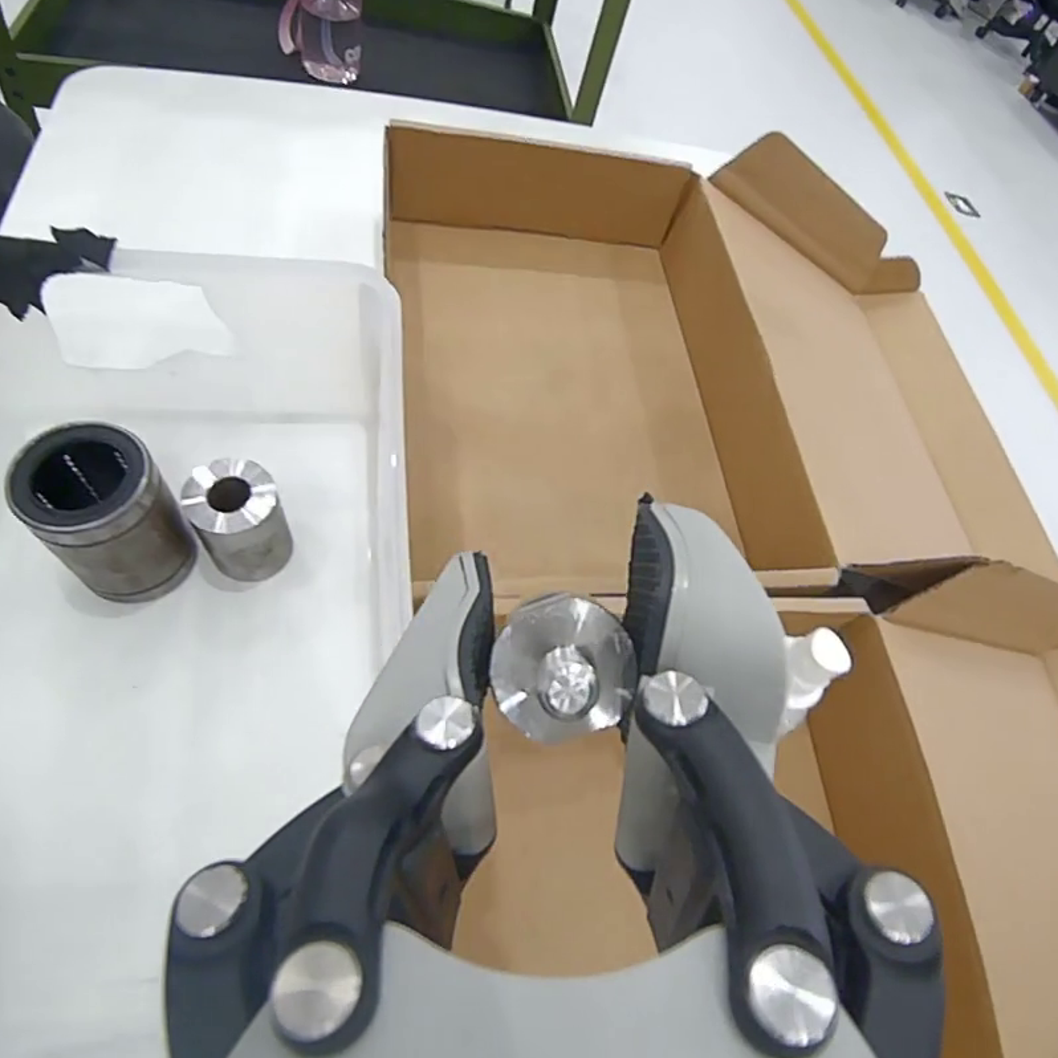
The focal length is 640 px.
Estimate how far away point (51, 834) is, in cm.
24.4
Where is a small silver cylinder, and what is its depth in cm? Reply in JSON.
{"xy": [236, 523], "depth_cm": 27.0}
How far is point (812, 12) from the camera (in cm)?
255.7
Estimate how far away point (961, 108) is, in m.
2.560
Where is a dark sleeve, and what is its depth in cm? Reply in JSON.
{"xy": [96, 515], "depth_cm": 23.8}
